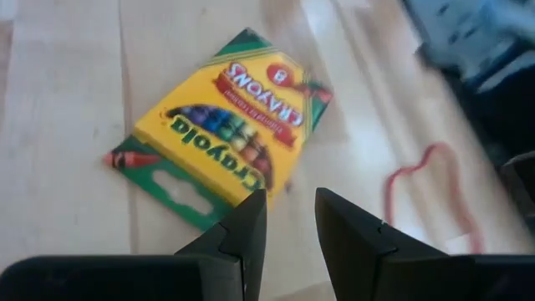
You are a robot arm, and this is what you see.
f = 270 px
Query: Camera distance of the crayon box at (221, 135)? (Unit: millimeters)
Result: 133
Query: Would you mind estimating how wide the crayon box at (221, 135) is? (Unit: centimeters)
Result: 7.3
